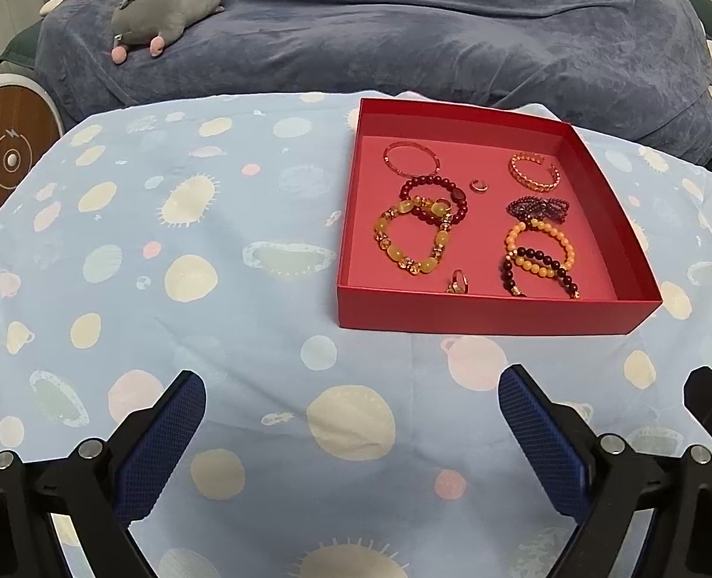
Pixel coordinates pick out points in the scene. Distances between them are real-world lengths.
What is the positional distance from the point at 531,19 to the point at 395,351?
4.079 feet

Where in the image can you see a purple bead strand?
[538, 208]

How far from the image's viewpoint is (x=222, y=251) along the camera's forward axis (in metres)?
0.29

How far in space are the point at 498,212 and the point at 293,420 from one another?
0.823 feet

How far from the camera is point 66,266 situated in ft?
0.91

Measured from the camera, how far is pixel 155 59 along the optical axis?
739mm

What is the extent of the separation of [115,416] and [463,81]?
0.91m

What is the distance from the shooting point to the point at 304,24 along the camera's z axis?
0.79 meters

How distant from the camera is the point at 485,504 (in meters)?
0.18

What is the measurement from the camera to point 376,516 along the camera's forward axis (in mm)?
181

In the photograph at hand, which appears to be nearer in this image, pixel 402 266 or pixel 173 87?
pixel 402 266

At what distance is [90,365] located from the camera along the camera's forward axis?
22.4 cm

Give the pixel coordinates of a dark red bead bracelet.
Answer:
(434, 199)

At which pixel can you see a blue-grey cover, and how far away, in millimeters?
(408, 10), 835 millimeters

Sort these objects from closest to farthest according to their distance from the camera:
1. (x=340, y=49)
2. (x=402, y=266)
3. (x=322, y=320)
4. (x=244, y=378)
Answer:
(x=244, y=378)
(x=322, y=320)
(x=402, y=266)
(x=340, y=49)

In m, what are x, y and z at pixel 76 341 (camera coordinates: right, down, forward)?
(-0.230, 0.048, 0.234)

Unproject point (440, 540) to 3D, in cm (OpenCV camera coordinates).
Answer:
(4.9, 14.7, 17.1)

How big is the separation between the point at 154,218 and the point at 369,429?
0.898 feet

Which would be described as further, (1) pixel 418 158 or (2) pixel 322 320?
(1) pixel 418 158

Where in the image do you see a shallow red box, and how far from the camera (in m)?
[490, 316], 0.223 m

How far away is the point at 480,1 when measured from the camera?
858mm

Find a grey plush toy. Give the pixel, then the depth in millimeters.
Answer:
[165, 13], 689 millimeters

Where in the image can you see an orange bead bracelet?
[541, 246]
